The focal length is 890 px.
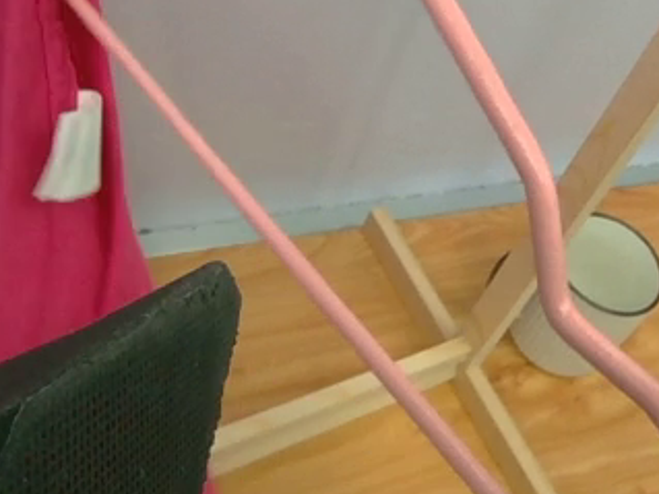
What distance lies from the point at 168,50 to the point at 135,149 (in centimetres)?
8.3

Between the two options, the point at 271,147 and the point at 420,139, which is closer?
the point at 271,147

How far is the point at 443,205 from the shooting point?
74.6cm

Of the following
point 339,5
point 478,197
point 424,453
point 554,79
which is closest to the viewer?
point 339,5

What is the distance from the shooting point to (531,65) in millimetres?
656

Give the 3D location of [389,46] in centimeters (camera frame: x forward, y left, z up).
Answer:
(59.2, -4.1, 13.4)

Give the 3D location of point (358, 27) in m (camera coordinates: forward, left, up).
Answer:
(0.569, -0.019, 0.140)

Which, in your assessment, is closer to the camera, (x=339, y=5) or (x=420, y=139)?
(x=339, y=5)

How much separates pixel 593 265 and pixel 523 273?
10.8cm

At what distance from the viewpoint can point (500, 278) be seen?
55.9 cm

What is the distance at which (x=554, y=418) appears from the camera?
0.64 m

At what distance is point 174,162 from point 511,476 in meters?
0.31

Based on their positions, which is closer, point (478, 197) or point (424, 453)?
point (424, 453)

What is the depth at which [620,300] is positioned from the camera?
613 mm

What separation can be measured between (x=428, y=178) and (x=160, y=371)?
0.63 meters

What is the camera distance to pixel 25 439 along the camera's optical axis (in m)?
0.09

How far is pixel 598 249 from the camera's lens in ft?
2.06

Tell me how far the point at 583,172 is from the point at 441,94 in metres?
0.20

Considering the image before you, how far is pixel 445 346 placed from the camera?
0.61m

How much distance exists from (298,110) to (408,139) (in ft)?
0.35

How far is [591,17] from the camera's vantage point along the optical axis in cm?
63.5

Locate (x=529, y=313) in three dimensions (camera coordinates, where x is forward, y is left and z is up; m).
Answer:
(0.645, -0.147, -0.049)

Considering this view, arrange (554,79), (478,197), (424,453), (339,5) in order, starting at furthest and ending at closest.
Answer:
(478,197), (554,79), (424,453), (339,5)
